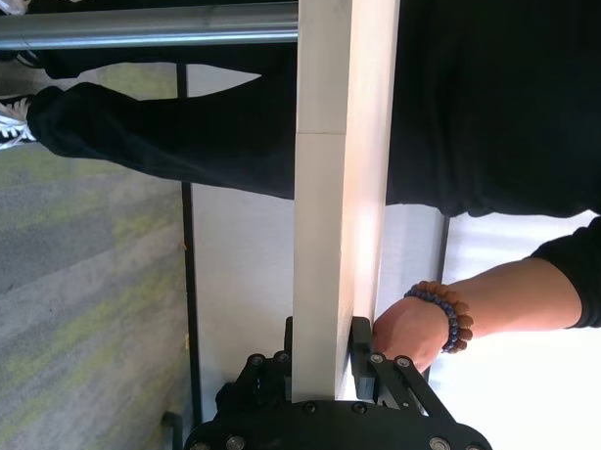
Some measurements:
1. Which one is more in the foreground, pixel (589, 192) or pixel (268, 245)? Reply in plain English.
Pixel (589, 192) sits closer.
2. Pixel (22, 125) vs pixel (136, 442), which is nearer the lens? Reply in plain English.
Pixel (22, 125), by the look of it.
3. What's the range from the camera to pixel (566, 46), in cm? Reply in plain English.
Roughly 41.9 centimeters.
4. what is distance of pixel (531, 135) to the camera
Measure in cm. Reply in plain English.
About 45.2 centimeters.
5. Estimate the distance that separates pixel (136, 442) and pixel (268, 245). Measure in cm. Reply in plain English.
My estimate is 83.0 centimeters.
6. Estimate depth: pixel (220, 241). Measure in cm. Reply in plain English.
Depth: 150.1 centimeters.
